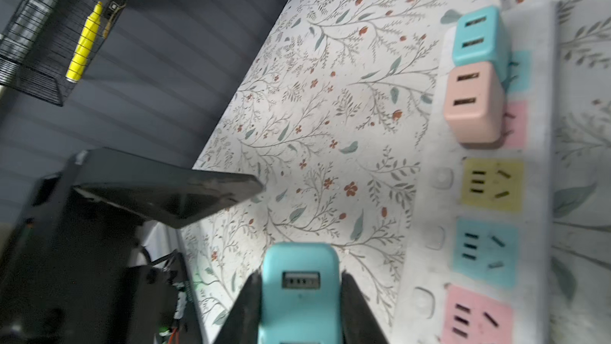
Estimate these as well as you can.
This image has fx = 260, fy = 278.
- The teal plug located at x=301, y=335 is fixed in place; which horizontal direction should the white power strip be shifted to reach it?
- left
- Keeping the pink charger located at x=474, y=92 where it is, which way must the teal plug be moved to reach it, right or left?
- right
- would the pink charger travel farther from the camera or closer to it on its way to the teal plug?
- closer
- With respect to the camera, is the white power strip moved farther or closer when it's brought to the teal plug?
- closer
- Looking from the white power strip in the image, is the pink charger up or down?
- up
- Which is it in the photo: is the pink charger up or down from the teal plug?
- up
- I'm curious, is the pink charger narrower than 8cm? Write 1 for yes and 0 for no.
- 1
